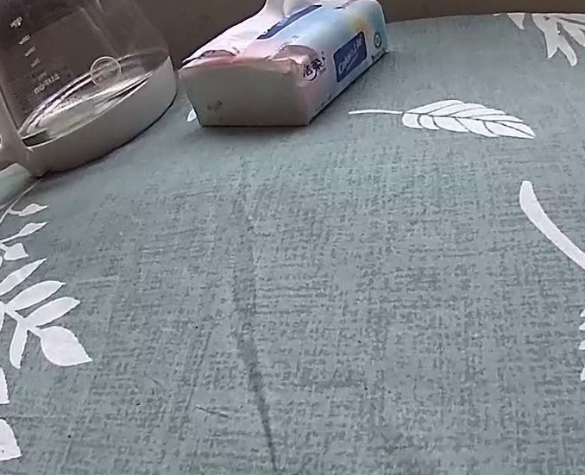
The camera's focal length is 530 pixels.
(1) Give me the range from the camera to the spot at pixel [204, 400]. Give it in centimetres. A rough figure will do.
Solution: It's roughly 17 centimetres from the lens.
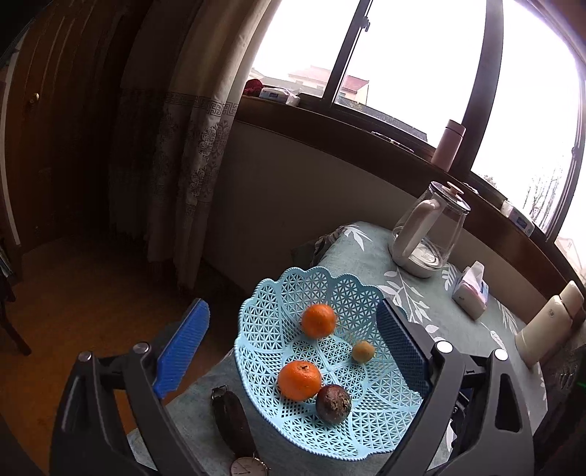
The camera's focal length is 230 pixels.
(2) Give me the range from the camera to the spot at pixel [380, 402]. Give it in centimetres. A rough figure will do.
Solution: It's roughly 18 centimetres from the lens.
